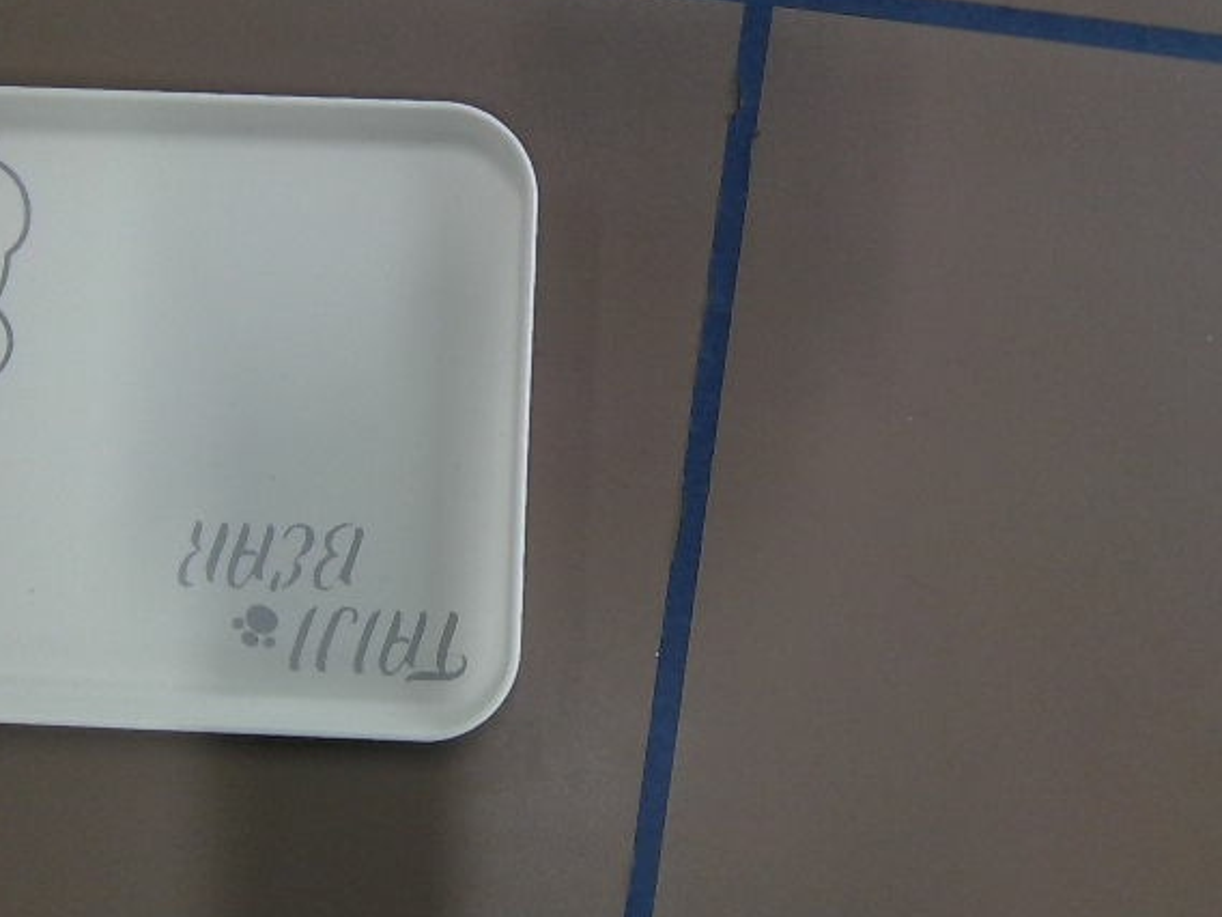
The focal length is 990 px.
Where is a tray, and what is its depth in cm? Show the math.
Pixel: (207, 339)
Edges: (187, 729), (209, 95)
Apparent size = √((209 - 187)² + (729 - 95)²) = 634 px
Actual size ≈ 22.6 cm
Distance from the camera = focal length · actual size / apparent size = 990 · 22.6 / 634 = 35.3 cm
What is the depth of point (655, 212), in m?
0.357
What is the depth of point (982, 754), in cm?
36.1
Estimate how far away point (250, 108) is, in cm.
35.3
